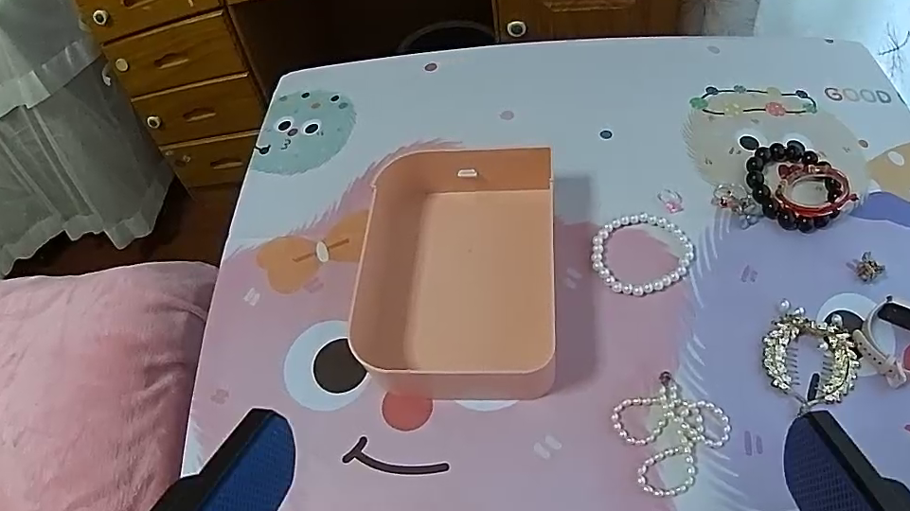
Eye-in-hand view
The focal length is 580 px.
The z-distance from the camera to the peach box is 40.5 cm.
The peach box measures 13.6 cm across.
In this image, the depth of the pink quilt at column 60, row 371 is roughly 51.0 cm.
